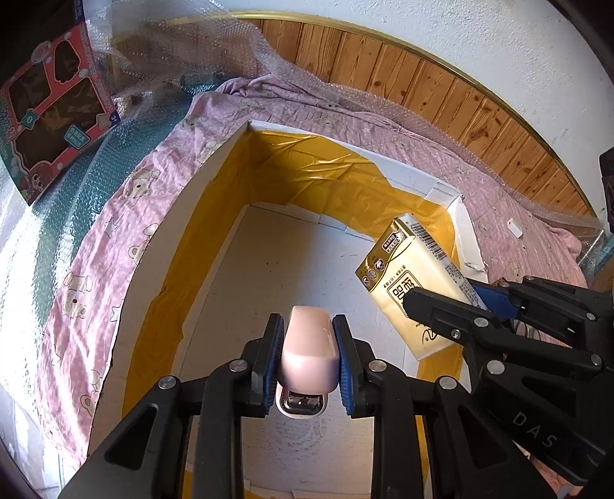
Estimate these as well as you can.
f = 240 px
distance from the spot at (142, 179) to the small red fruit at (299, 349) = Not found
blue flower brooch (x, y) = No blue flower brooch in this image
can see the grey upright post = False
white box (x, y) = (215, 164)
